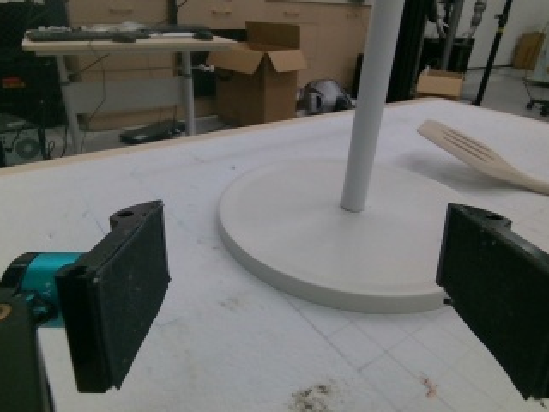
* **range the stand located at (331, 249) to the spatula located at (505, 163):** 0.24m
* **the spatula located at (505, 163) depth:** 0.37m
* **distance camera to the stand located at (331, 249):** 0.25m
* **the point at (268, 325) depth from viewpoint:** 0.20m
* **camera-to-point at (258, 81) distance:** 2.29m
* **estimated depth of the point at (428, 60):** 3.62m
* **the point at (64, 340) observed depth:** 0.19m
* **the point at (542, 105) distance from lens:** 3.34m
